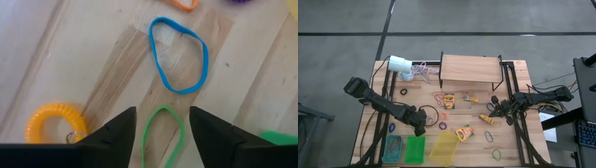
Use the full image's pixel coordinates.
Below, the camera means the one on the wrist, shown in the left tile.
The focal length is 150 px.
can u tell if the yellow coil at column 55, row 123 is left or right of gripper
left
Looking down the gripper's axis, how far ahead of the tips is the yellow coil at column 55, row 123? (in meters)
0.014
